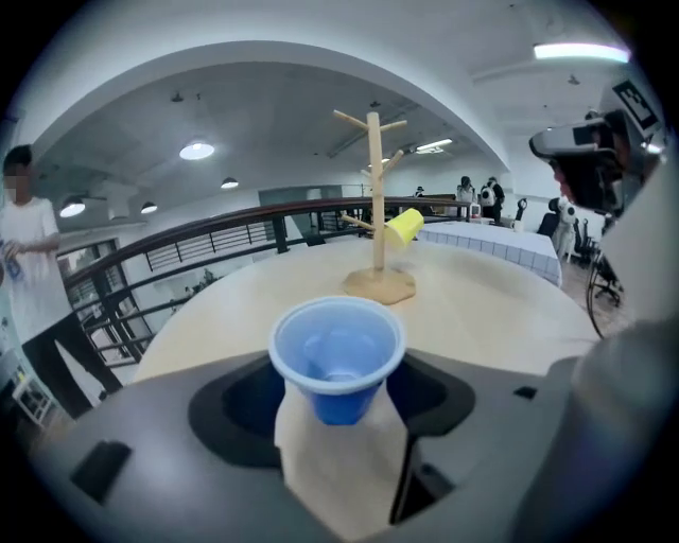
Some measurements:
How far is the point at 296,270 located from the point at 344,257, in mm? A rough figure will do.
185 millimeters
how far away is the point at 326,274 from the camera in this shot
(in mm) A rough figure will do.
443 millimeters
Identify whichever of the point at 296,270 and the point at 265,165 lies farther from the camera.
the point at 265,165
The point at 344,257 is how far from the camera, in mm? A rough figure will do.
578 millimeters
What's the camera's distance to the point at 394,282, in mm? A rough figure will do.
338 millimeters
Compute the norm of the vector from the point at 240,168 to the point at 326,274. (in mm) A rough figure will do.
5719 millimeters
